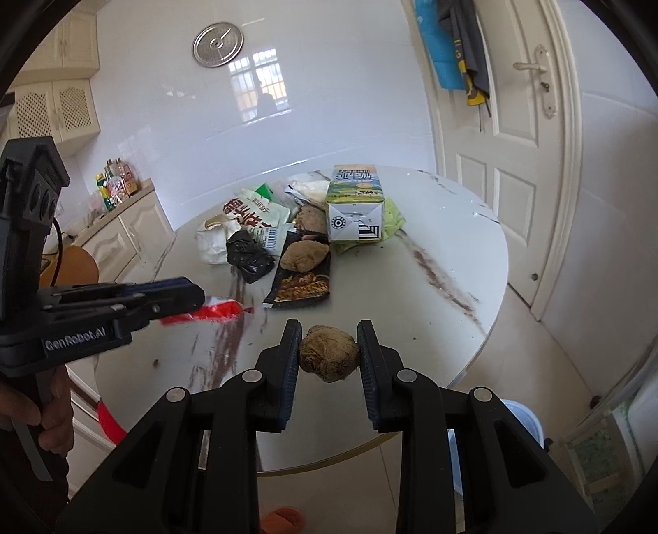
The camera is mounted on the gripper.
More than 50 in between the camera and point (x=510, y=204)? no
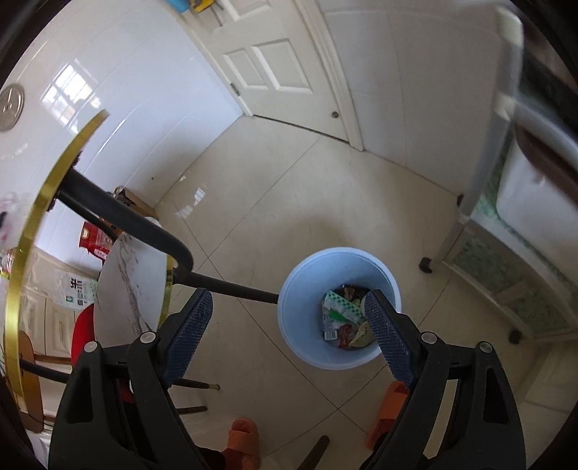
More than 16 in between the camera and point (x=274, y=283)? yes
